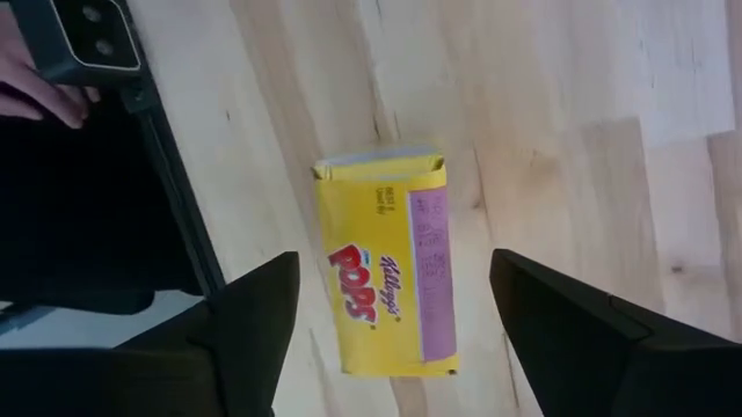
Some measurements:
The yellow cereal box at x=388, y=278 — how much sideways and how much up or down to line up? Lining up the fingers on the yellow cereal box at x=388, y=278 means moving them 0.5 centimeters left and 0.1 centimeters down.
